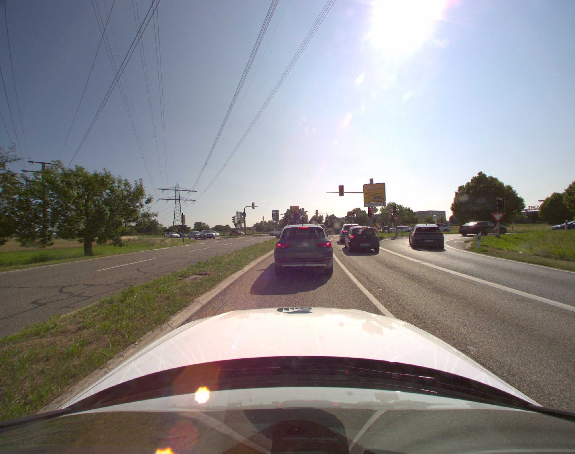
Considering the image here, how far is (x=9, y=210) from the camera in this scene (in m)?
11.7

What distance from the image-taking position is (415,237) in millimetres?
13532

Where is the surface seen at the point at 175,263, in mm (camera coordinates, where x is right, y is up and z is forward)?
(-4910, -1599, 9119)

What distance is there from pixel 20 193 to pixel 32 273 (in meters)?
4.76

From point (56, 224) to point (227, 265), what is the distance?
477 inches

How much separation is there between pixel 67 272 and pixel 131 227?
33.7 ft

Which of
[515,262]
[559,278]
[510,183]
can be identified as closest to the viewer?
[559,278]

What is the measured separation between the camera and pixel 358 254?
1129 centimetres

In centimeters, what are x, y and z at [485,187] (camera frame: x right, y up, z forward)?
(3306, 647, 3671)

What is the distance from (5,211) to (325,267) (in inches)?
688

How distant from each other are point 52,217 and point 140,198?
4583mm

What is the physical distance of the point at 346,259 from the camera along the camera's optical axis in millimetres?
9530

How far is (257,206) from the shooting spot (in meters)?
43.8

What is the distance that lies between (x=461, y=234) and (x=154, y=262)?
26998mm

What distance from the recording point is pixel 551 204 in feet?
225

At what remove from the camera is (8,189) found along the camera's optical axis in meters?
10.0

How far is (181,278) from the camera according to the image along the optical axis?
5902mm

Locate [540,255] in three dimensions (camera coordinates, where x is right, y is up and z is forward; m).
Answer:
(11.30, -1.35, 9.78)

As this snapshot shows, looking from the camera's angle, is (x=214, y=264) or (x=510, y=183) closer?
(x=214, y=264)

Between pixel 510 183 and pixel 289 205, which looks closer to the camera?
pixel 289 205

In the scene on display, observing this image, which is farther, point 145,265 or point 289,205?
point 289,205

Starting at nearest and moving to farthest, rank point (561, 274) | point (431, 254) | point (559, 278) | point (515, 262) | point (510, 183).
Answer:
point (559, 278), point (561, 274), point (515, 262), point (431, 254), point (510, 183)

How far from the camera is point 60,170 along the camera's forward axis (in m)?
12.9
